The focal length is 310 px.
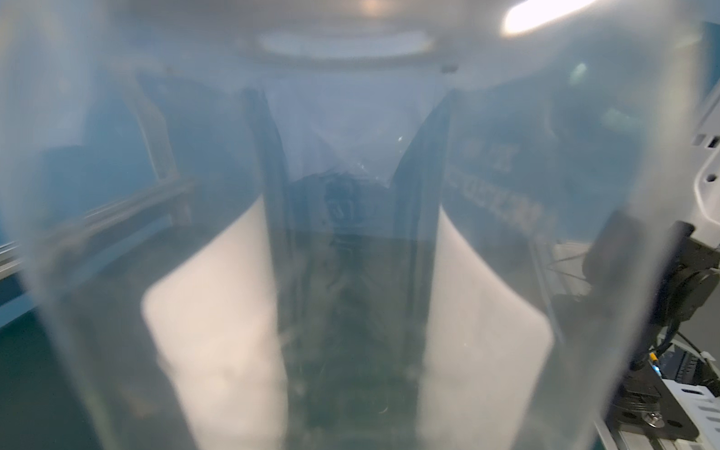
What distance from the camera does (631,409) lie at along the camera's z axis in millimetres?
267

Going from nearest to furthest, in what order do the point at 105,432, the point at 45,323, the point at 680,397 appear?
the point at 105,432 → the point at 680,397 → the point at 45,323

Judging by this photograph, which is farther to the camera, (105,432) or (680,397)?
(680,397)

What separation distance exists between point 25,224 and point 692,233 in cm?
63.8

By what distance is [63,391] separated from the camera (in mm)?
278

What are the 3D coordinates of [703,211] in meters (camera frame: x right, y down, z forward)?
(0.276, -0.009, 0.259)

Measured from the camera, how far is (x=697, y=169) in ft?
0.884

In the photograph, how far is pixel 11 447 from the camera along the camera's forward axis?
0.229 m

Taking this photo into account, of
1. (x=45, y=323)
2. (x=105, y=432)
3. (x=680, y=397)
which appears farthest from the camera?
(x=45, y=323)

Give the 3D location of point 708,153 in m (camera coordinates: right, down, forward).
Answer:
(0.281, -0.053, 0.266)

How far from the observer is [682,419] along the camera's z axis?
0.264 m

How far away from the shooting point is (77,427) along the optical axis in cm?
24.6

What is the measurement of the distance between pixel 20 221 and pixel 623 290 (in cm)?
62.2

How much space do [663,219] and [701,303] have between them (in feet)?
0.237

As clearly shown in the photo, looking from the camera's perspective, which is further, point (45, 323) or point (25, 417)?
point (45, 323)

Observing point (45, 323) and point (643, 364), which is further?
point (45, 323)

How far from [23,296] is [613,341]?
0.724 m

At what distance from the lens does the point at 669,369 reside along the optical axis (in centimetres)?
29.1

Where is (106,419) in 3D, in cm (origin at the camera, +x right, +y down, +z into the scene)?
(-21.8, 15.6, 23.8)

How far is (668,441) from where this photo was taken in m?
0.253

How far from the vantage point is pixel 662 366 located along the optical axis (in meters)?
0.291

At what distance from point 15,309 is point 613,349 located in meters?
0.710

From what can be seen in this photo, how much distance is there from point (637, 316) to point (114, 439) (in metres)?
0.473
